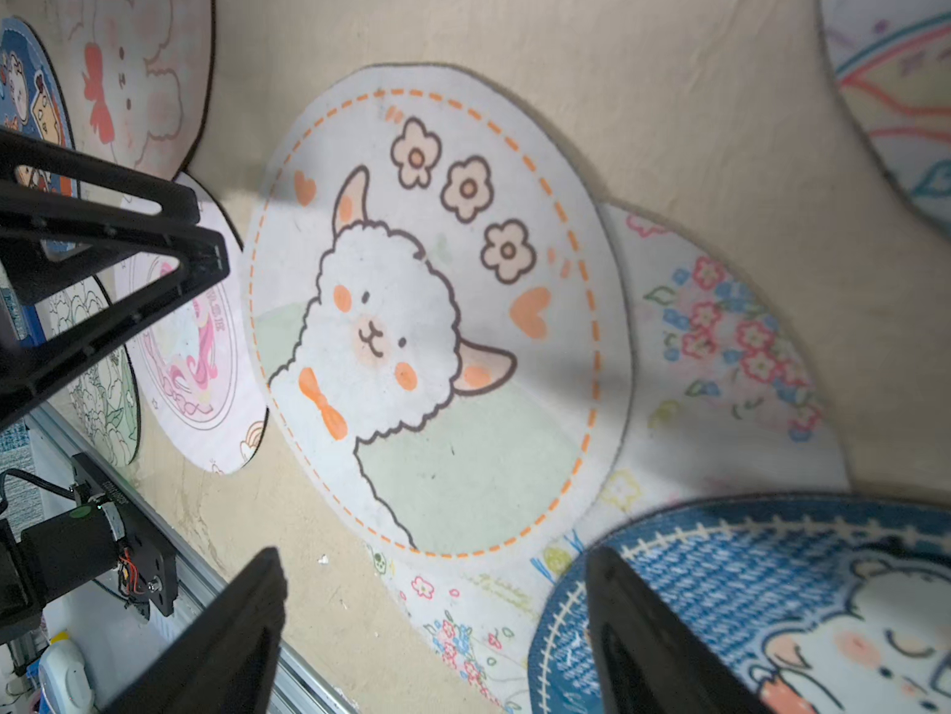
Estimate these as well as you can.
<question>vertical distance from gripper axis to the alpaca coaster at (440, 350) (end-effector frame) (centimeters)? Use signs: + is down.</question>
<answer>-1.7</answer>
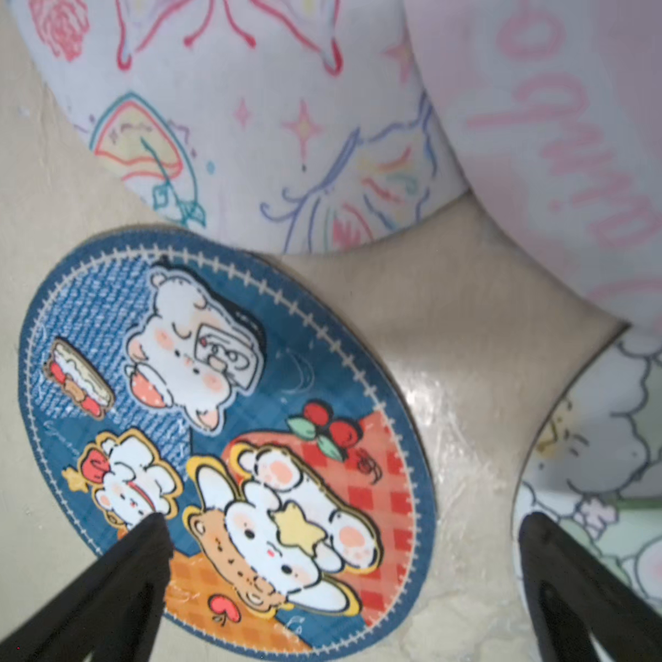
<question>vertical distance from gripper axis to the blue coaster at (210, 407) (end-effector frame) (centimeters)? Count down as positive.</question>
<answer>-0.2</answer>
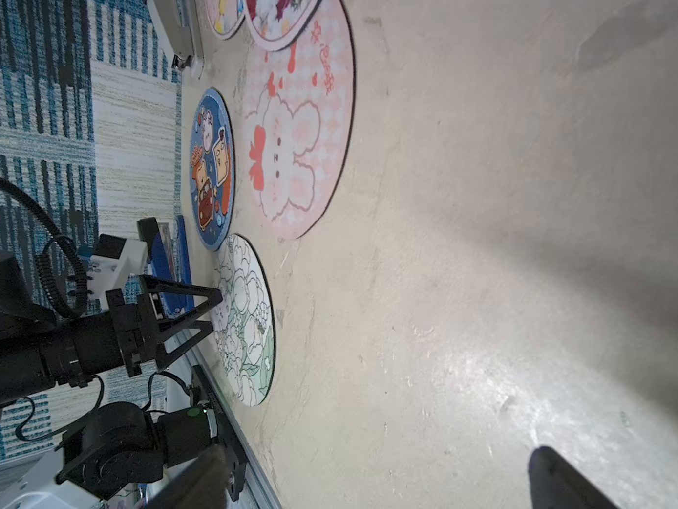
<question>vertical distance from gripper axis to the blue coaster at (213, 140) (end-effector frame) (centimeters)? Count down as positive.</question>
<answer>-5.5</answer>
